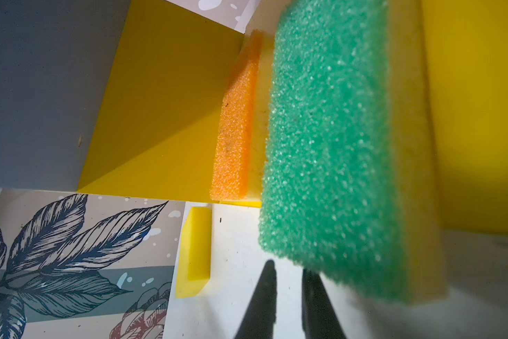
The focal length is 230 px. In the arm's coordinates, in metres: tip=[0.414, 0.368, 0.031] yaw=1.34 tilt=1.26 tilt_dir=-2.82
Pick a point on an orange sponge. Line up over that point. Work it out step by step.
Orange sponge: pixel (244, 110)
Where the gripper would land: (334, 269)
Error right in the picture: about -0.036 m
Error up in the picture: about 0.089 m
Picture right, in the arm's axes = (cos(yaw), sin(yaw)) = (cos(1.34), sin(1.34)) = (0.229, 0.973)
Picture up, in the arm's axes = (-sin(yaw), cos(yaw)) = (-0.973, 0.229)
Move = error right * picture right + error up * picture up = -0.036 * (0.229, 0.973) + 0.089 * (-0.973, 0.229) = (-0.095, -0.015) m
Target = tip + move = (0.414, 0.368) + (-0.095, -0.015) = (0.319, 0.353) m
Distance to move = sqrt((-0.095)^2 + (-0.015)^2) = 0.096 m
Lined up before moving (within 0.02 m)? 0.096 >= 0.02, so no
